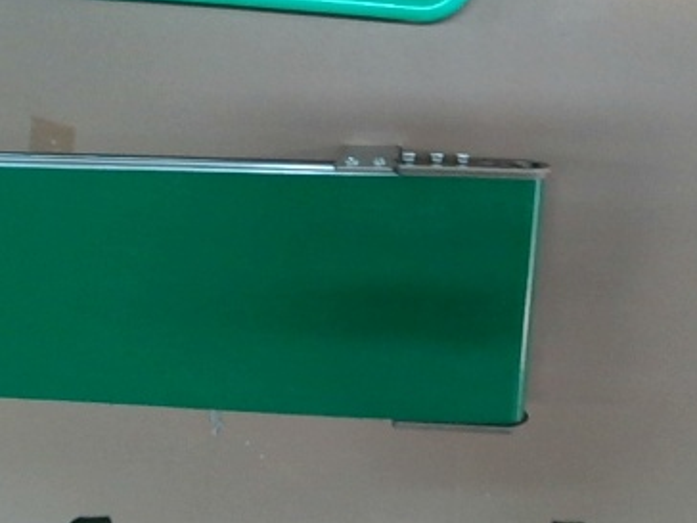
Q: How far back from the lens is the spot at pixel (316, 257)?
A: 414 mm from the camera.
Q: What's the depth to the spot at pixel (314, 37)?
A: It's 444 mm away.
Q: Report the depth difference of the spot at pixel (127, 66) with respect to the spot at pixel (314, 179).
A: The spot at pixel (127, 66) is farther by 65 mm.
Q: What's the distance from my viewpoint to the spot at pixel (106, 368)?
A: 454 mm.
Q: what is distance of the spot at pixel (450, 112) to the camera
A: Maybe 447 mm.
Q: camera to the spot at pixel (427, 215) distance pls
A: Roughly 399 mm from the viewpoint.
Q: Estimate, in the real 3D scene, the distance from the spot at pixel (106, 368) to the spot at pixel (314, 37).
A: It's about 235 mm.
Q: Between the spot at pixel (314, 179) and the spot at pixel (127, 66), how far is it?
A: Estimated: 155 mm.
